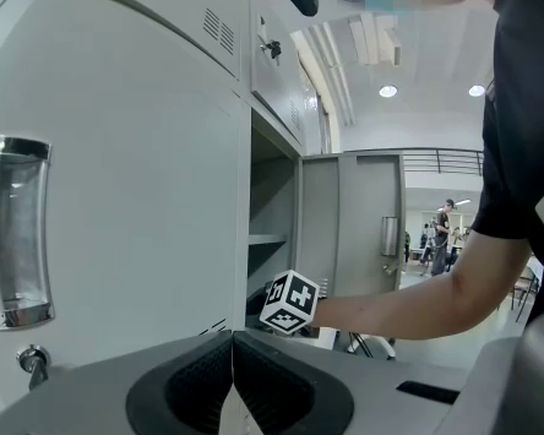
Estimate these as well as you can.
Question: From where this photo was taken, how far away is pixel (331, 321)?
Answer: about 31.4 centimetres

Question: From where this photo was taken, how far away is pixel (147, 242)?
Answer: about 12.0 centimetres

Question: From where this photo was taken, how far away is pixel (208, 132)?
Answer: about 19.1 centimetres

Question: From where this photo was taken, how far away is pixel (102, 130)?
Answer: about 8.8 centimetres

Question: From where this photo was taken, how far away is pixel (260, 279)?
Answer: about 58.3 centimetres

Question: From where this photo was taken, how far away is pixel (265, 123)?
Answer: about 32.6 centimetres

